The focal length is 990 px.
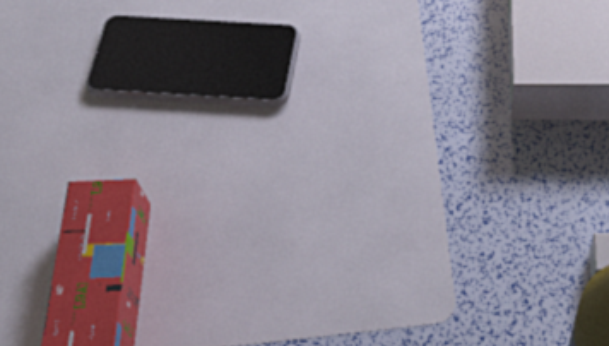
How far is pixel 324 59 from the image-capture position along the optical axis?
0.725m

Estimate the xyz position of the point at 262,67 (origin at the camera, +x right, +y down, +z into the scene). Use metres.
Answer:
(-0.029, -0.075, 0.717)

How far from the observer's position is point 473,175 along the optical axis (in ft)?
2.161

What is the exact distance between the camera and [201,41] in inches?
29.00

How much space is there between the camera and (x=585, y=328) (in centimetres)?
44.6

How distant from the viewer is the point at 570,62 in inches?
25.32

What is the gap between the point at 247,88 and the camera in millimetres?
710

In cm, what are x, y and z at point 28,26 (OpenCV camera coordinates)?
(-20.2, -10.8, 77.6)

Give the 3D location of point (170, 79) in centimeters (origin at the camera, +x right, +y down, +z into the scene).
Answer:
(-9.3, -6.6, 72.3)

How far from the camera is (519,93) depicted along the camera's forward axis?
0.648 meters

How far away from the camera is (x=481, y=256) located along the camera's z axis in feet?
2.059

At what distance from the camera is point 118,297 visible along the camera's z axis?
0.609m
